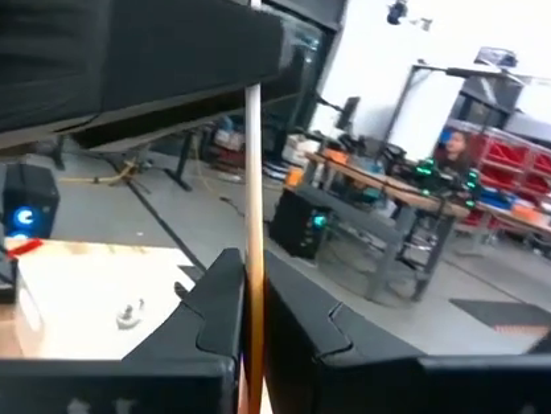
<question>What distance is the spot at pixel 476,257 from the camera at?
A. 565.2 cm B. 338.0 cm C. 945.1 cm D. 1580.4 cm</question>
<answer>A</answer>
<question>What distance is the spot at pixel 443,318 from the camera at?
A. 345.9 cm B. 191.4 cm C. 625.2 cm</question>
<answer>A</answer>
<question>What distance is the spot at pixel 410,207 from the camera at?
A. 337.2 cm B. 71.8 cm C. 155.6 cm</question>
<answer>A</answer>
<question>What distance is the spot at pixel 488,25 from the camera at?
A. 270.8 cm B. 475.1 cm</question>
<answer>B</answer>
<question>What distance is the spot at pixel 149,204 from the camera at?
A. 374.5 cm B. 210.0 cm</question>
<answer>A</answer>
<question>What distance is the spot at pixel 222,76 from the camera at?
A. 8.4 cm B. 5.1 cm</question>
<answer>A</answer>
